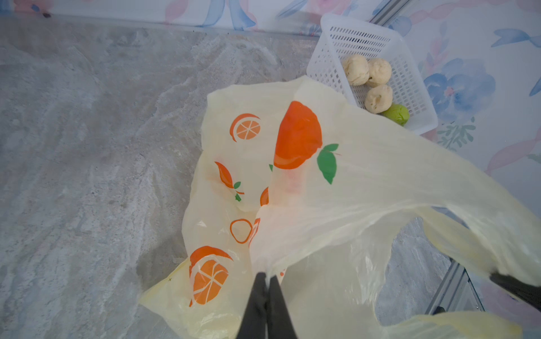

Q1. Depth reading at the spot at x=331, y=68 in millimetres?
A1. approximately 378 millimetres

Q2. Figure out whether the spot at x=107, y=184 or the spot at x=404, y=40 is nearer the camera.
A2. the spot at x=107, y=184

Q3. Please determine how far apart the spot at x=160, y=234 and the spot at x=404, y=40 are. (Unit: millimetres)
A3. approximately 724 millimetres

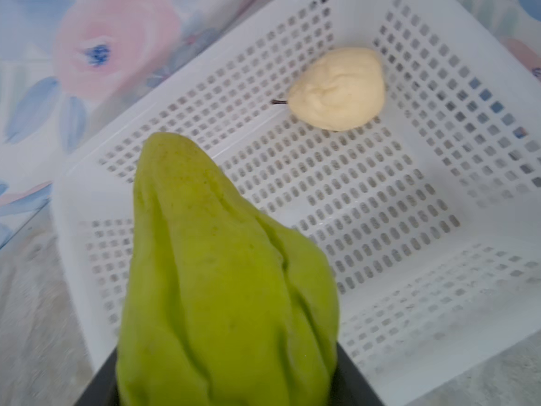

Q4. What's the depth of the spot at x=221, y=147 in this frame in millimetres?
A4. approximately 353 millimetres

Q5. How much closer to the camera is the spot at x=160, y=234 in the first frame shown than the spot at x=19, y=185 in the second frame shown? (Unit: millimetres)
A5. 117 millimetres

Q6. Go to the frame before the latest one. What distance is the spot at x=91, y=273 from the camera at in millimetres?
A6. approximately 211 millimetres

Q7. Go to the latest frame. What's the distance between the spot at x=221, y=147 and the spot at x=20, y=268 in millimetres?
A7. approximately 304 millimetres

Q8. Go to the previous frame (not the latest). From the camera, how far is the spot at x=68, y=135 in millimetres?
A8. approximately 229 millimetres

